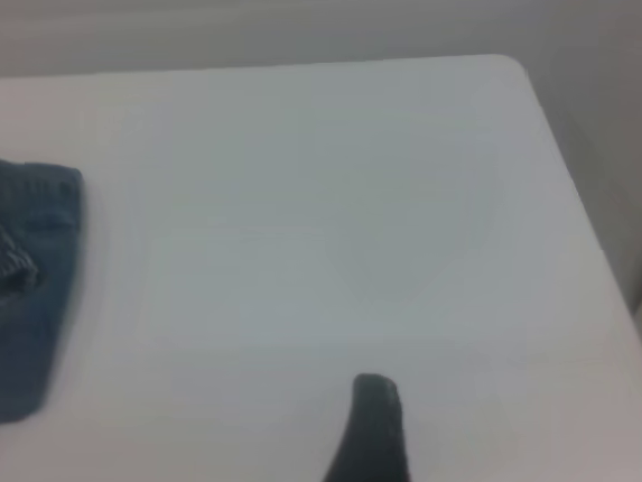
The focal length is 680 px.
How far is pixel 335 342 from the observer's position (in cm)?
52.1

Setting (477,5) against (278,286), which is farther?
(477,5)

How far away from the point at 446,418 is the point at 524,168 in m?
0.274

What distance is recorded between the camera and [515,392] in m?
0.491

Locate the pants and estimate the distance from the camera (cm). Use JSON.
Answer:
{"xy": [9, 288], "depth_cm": 51.6}

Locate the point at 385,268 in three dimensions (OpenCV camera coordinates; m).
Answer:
(0.054, 0.023, 0.566)

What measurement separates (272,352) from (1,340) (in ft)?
0.639

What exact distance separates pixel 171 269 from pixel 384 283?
7.05 inches

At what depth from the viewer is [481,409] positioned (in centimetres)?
48.3

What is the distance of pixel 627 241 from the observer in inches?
44.26

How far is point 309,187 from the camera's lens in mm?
630

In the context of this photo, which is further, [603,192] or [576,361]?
[603,192]

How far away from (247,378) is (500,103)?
39.8 centimetres

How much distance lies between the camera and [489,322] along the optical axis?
53.1 centimetres

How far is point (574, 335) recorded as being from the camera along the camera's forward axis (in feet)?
1.719

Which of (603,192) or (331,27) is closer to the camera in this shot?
(331,27)

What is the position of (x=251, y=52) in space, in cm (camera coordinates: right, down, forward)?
(-8.4, -23.0, 82.8)

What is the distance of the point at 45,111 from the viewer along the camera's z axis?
71.4cm
